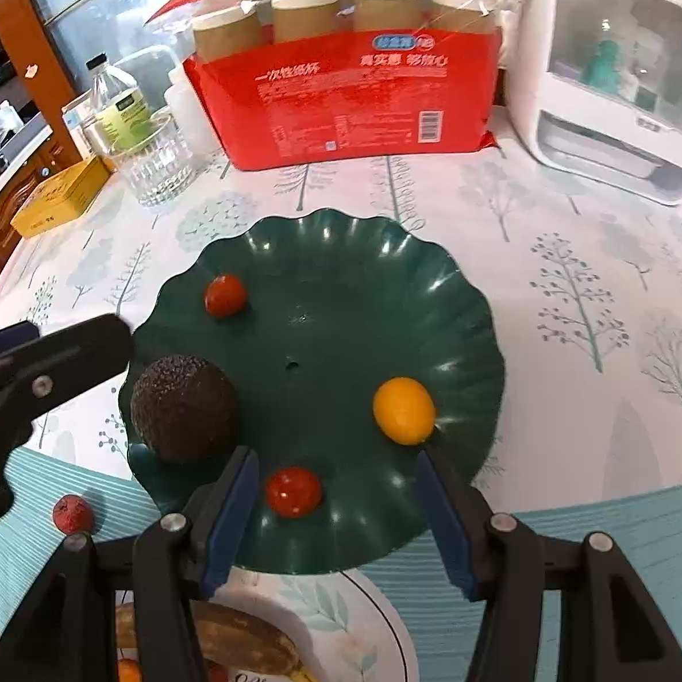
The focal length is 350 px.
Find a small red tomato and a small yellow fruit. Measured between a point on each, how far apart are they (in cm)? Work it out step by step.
Small red tomato: at (292, 489), depth ≈ 16.9 cm
Small yellow fruit: at (404, 408), depth ≈ 17.5 cm
Offset in the image plane ≈ 7.0 cm
Depth offset = 17.5 - 16.9 = 0.6 cm
Total distance = √(offset in the image plane² + depth offset²) = √(7.0² + 0.6²) = 7.0 cm
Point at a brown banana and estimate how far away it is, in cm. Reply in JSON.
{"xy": [238, 639], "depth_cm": 13.4}
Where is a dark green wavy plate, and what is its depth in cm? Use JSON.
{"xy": [353, 302], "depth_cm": 23.6}
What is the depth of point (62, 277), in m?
0.322
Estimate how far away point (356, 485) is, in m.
0.186
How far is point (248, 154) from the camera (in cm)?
31.4
